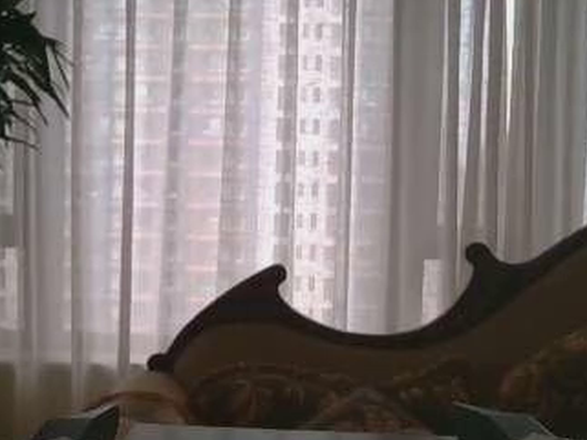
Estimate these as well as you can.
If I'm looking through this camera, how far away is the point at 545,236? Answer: Roughly 2565 mm.
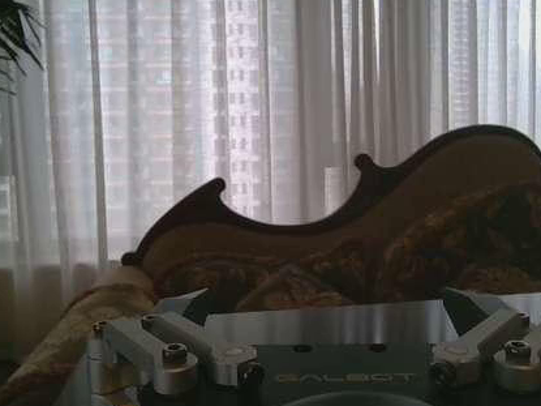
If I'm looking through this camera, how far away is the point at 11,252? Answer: Roughly 2396 mm.
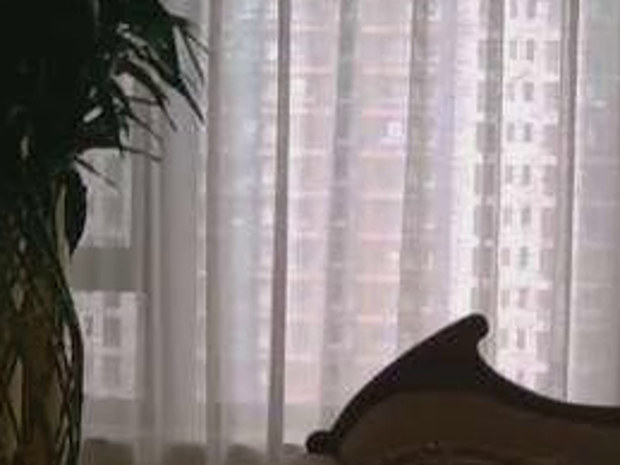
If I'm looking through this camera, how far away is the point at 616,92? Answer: Roughly 2444 mm.
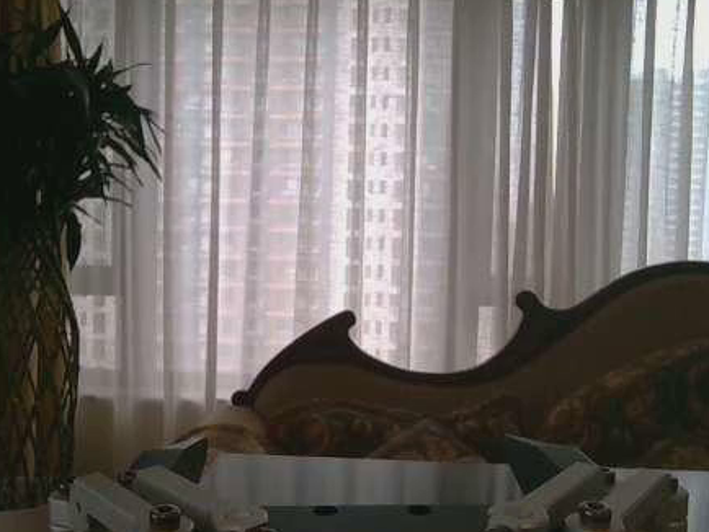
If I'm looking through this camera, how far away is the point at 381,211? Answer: Roughly 2537 mm.
